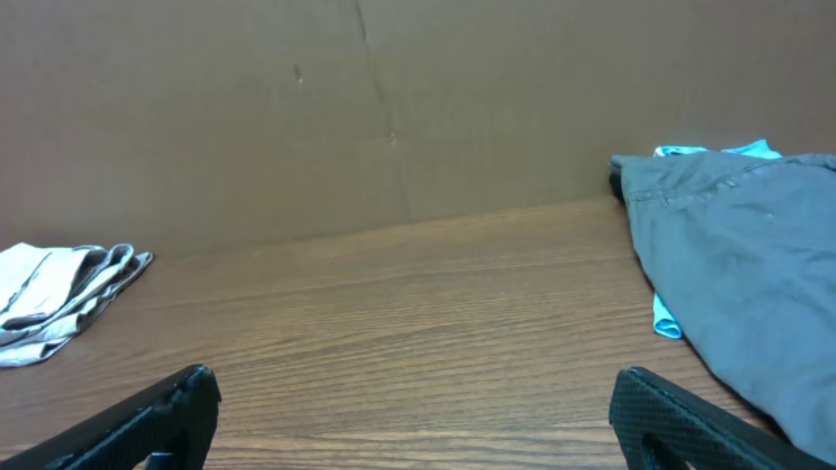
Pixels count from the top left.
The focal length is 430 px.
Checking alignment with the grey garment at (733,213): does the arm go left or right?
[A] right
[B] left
A
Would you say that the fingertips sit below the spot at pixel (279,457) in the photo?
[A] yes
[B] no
B
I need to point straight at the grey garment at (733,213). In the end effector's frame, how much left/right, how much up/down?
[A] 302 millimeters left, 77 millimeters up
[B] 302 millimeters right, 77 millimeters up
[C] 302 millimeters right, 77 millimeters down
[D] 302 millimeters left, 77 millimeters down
C
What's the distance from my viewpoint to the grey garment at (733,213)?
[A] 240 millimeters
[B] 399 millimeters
B
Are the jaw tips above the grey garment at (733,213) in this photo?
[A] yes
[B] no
B
